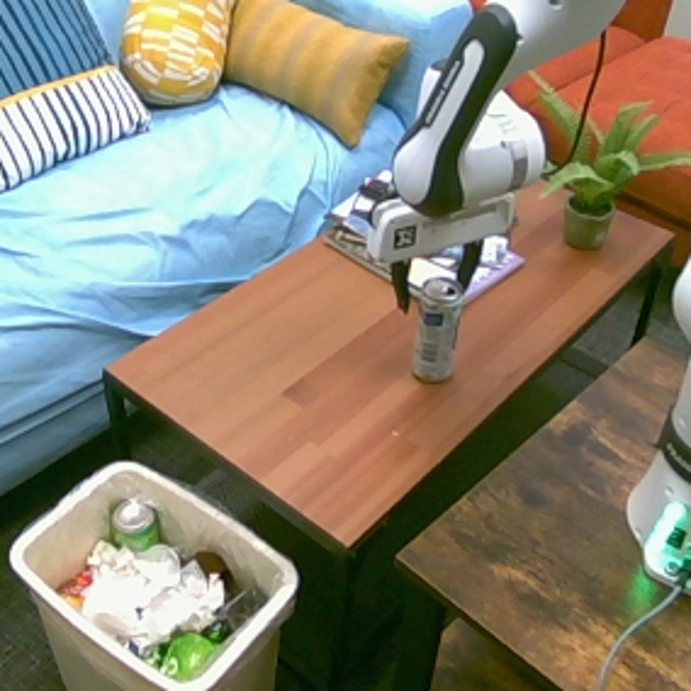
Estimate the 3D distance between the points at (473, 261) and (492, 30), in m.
0.441
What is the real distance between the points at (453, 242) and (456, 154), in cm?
26.9
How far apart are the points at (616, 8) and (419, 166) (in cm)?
24.8
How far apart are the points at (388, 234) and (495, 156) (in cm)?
19.9
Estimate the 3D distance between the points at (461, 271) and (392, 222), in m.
0.174
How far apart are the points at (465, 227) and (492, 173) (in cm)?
20.7
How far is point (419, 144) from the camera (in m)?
1.015
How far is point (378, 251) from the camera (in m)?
1.198
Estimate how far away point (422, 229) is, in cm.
120.9
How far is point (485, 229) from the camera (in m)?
1.251
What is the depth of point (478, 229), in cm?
124.5
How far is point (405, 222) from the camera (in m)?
1.187
